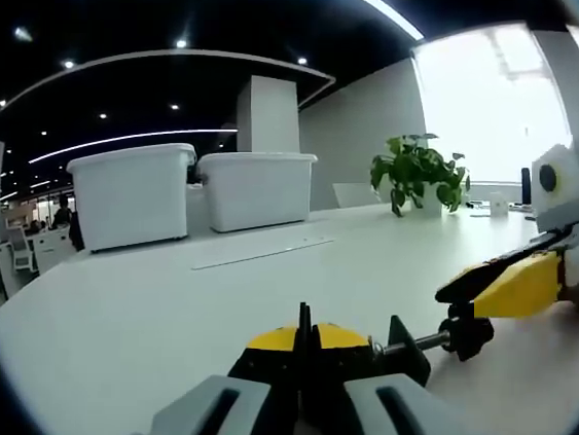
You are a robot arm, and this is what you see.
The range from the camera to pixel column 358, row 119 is 2948 mm.
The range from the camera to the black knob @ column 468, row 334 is 68 mm.
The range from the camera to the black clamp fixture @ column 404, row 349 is 76 mm.
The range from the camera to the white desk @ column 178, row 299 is 218 mm.
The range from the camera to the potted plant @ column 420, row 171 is 654 mm.
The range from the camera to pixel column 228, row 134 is 5265 mm.
